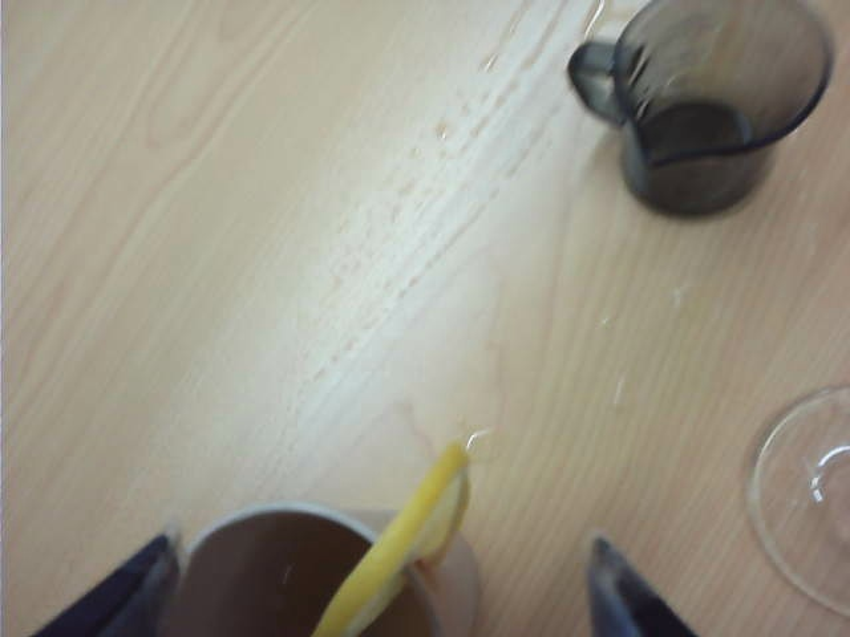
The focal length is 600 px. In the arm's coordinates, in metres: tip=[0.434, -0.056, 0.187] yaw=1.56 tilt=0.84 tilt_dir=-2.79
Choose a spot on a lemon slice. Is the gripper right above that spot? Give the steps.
Lemon slice: pixel (396, 550)
Spot straight below the gripper: (548, 519)
Error right in the picture ~ -0.006 m
Error up in the picture ~ 0.000 m
Picture right, in the arm's axes = (cos(yaw), sin(yaw)) = (cos(1.56), sin(1.56)) = (0.011, 1.000)
Picture up, in the arm's axes = (-sin(yaw), cos(yaw)) = (-1.000, 0.011)
Move = error right * picture right + error up * picture up = -0.006 * (0.011, 1.000) + 0.000 * (-1.000, 0.011) = (0.000, -0.006) m
New position = tip + move = (0.434, -0.056) + (0.000, -0.006) = (0.434, -0.062) m
Length of the move = sqrt(0.000**2 + (-0.006)**2) = 0.006 m
Lined up (within 0.02 m)? 0.006 < 0.02, so yes
